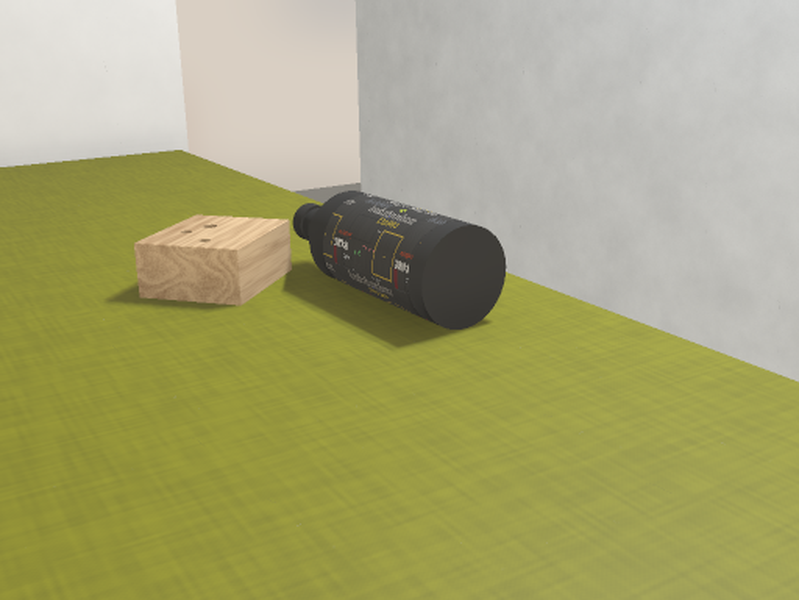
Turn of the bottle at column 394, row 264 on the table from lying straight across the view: 55°
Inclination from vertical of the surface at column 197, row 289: 0°
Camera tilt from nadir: 72°
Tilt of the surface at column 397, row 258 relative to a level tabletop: 70°
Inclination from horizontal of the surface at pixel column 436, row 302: 90°
